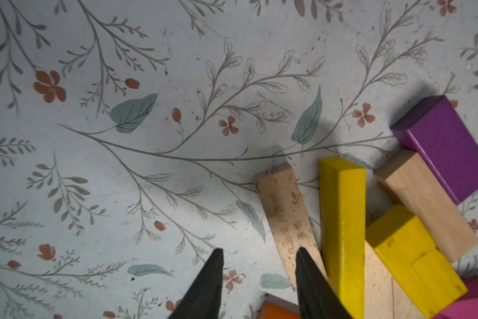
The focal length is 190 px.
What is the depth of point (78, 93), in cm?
11.3
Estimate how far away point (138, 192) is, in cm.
12.4
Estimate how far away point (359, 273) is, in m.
0.104
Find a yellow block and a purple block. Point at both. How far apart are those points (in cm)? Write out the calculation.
Yellow block: at (342, 176), depth ≈ 9.6 cm
Purple block: at (429, 131), depth ≈ 10.8 cm
Gap in the image plane ≈ 6.0 cm
Depth gap = 10.8 - 9.6 = 1.2 cm
Distance = √(gap in the image plane² + depth gap²) = √(6.0² + 1.2²) = 6.1 cm
